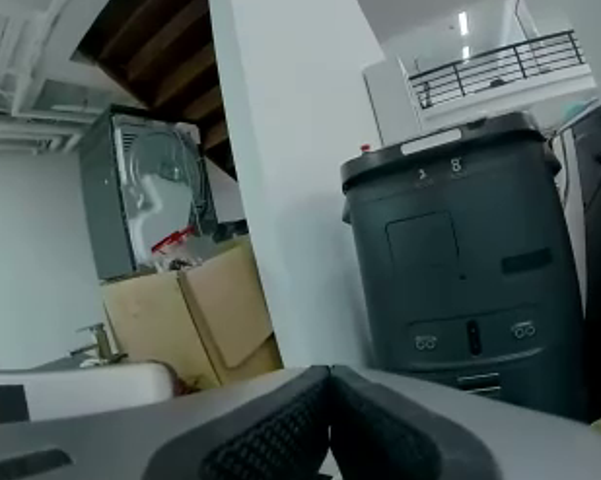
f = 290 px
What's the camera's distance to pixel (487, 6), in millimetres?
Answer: 3774 mm
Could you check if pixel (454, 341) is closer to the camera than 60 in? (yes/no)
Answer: yes
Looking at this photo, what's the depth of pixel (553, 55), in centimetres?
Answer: 357.9 cm
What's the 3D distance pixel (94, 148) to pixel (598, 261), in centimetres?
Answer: 225.0 cm
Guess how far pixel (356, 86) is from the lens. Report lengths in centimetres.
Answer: 165.9 cm
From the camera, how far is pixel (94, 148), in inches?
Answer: 54.9 in
